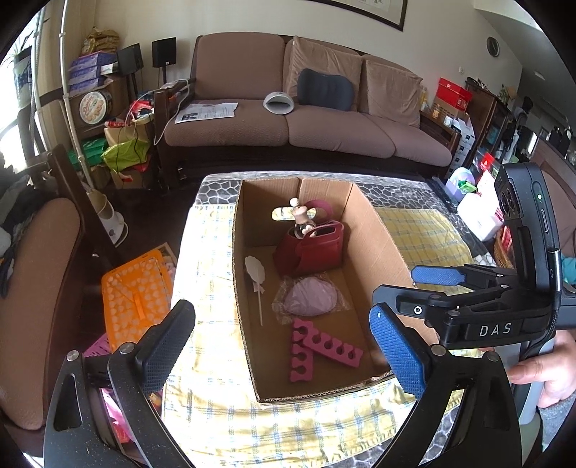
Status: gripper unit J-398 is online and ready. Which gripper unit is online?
Unit J-398

From the viewpoint of this shot, is the spot at (x=379, y=325) under 40 millimeters away?
no

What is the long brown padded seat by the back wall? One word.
Sofa

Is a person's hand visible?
Yes, a hand is visible at the right edge.

depth check: the spot at (x=220, y=93) beyond the cardboard box at pixel (x=374, y=230)?
yes

Tell me the distance between the camera and the spot at (x=328, y=174). (Unit: mm) Tell me briefly.
Approximately 652 millimeters.

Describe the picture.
A robot gripper is in front of an open cardboard box holding a few items on a table with a yellow checked cloth, in a cluttered living room with a brown sofa.

